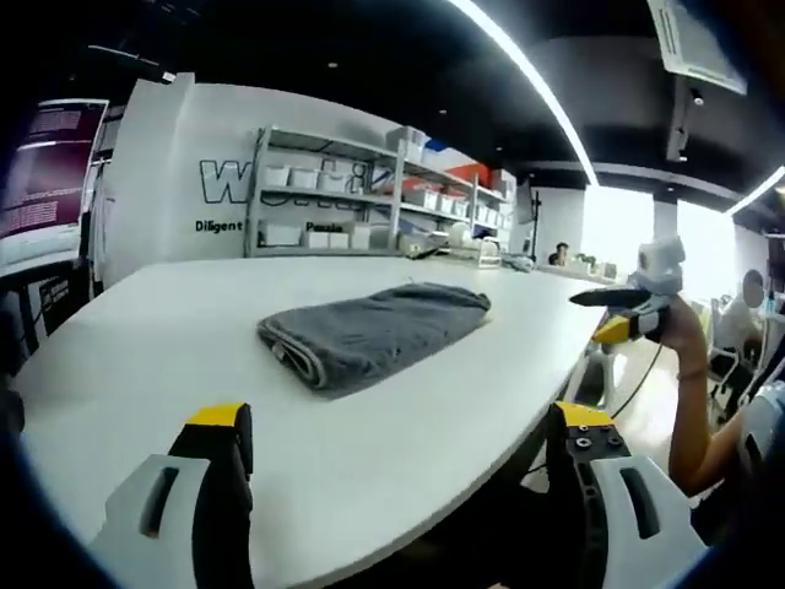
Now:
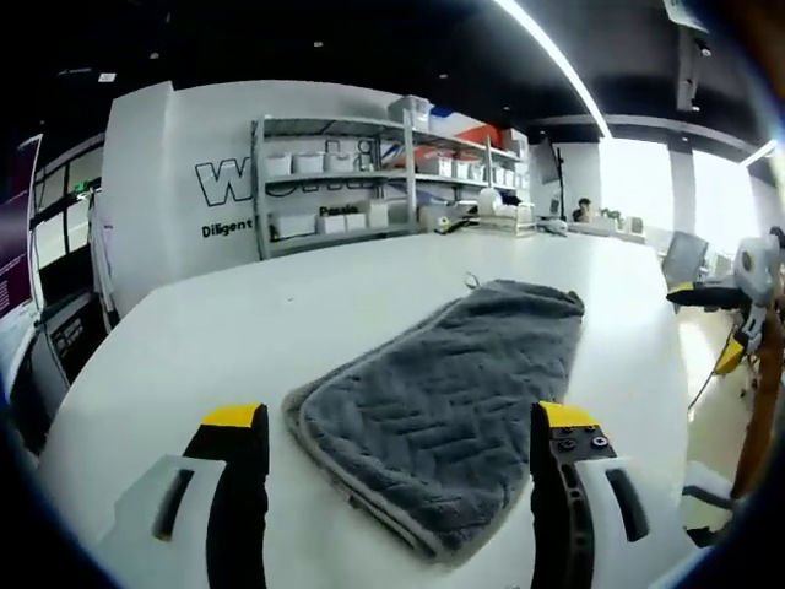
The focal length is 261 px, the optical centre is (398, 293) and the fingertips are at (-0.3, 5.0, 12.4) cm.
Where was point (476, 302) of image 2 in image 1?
[402, 290]
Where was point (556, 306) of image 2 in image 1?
[464, 299]
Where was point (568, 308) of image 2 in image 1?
[473, 302]
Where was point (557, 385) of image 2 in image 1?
[432, 333]
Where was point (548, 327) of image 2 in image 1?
[449, 308]
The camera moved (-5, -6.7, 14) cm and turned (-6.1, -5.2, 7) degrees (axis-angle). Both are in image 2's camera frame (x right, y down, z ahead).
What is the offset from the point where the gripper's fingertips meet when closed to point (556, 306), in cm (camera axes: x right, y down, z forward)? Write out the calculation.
Same point in image 1: (464, 299)
Lens distortion: too large to triangulate
Depth: about 28.0 cm
Right of the camera: about 19.6 cm
Down from the camera: about 1.5 cm
From the fingertips = (right, down, depth) - fingertips = (19.6, 1.5, 28.0) - (-0.3, 5.0, 12.4) = (19.9, -3.5, 15.6) cm
Is that point where the fingertips would close? no
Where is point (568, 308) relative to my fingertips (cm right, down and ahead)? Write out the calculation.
Same point in image 1: (473, 302)
Lens distortion: too large to triangulate
Depth: about 27.5 cm
Right of the camera: about 21.3 cm
Down from the camera: about 1.9 cm
From the fingertips = (right, down, depth) - fingertips = (21.3, 1.9, 27.5) - (-0.3, 5.0, 12.4) = (21.6, -3.1, 15.1) cm
Is that point where the fingertips would close? no
